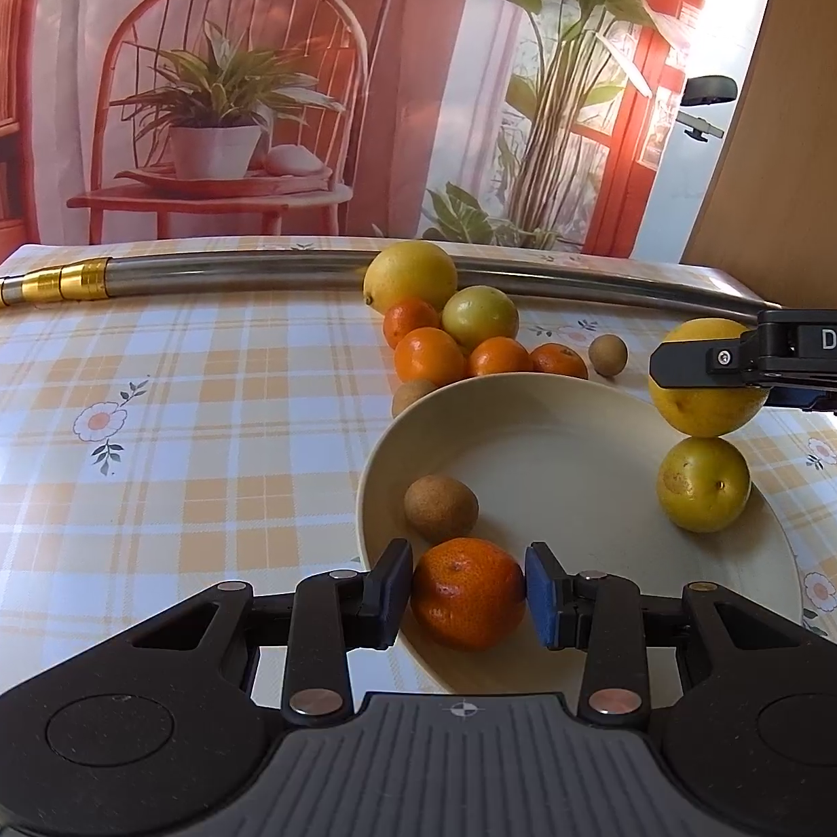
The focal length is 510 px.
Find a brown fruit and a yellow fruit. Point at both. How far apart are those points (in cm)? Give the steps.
Brown fruit: at (441, 508), depth ≈ 18.6 cm
Yellow fruit: at (704, 484), depth ≈ 20.1 cm
Difference in the image plane ≈ 11.2 cm
Depth difference = 20.1 - 18.6 = 1.5 cm
Straight-line distance = √(difference in the image plane² + depth difference²) = √(11.2² + 1.5²) = 11.3 cm
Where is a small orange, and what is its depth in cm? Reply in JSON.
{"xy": [468, 594], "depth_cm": 13.3}
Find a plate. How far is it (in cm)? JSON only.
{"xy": [543, 449], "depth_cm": 25.3}
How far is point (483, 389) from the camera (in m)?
0.249
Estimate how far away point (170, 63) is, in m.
0.473
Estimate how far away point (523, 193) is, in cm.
74.4
